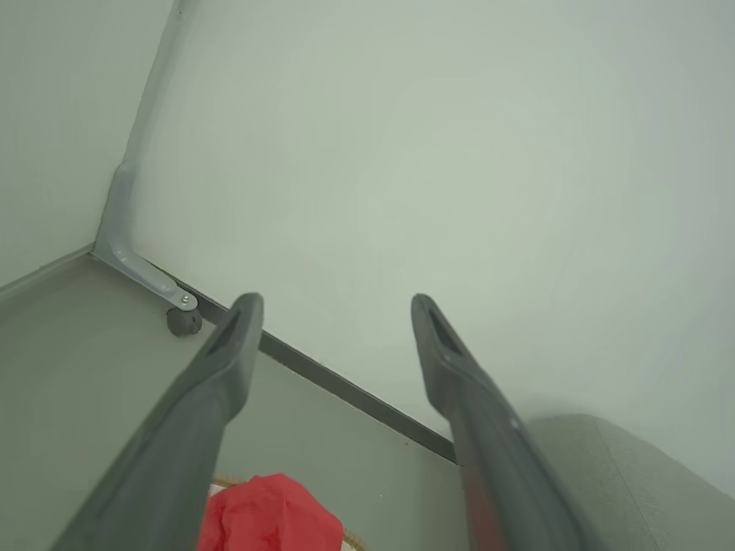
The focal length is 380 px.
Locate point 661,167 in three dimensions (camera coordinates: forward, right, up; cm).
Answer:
(53.9, 40.7, 15.0)

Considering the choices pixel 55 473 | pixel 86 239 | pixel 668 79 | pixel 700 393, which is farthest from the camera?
pixel 700 393

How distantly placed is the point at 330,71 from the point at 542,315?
517 millimetres

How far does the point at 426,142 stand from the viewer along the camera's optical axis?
1.816 ft

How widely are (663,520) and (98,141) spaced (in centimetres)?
93.5

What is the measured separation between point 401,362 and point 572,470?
1.071ft

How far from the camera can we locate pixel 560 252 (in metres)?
0.605

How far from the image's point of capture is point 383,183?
1.912 feet

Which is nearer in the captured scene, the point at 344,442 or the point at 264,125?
the point at 264,125

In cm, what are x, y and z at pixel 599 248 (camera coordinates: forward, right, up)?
(59.6, 35.6, 4.2)

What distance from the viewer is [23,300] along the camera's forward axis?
509mm

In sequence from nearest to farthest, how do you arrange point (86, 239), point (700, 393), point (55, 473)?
point (55, 473) < point (86, 239) < point (700, 393)

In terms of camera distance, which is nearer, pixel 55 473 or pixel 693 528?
pixel 55 473

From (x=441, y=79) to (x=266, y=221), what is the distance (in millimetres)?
340

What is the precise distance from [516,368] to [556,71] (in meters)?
0.486

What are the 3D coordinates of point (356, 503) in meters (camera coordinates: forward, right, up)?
(0.620, -0.018, -0.396)

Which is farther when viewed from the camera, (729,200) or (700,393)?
(700,393)

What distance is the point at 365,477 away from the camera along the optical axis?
0.667m

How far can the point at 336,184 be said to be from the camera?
589 millimetres

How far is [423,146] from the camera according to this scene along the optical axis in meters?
0.555

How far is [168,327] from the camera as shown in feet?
2.138

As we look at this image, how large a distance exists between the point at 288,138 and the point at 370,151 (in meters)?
0.127

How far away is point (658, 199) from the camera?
21.93 inches
